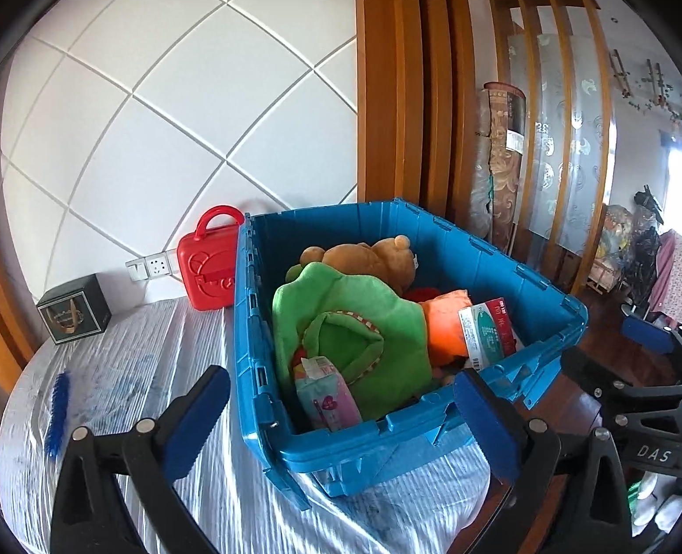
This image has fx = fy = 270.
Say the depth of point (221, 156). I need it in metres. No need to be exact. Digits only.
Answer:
0.73
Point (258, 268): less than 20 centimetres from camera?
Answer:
no
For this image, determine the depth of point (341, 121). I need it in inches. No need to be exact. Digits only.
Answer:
33
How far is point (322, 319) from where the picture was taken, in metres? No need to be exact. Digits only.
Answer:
0.31
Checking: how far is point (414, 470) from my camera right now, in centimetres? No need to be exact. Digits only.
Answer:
36
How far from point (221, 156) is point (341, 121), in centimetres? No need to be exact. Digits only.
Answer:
42
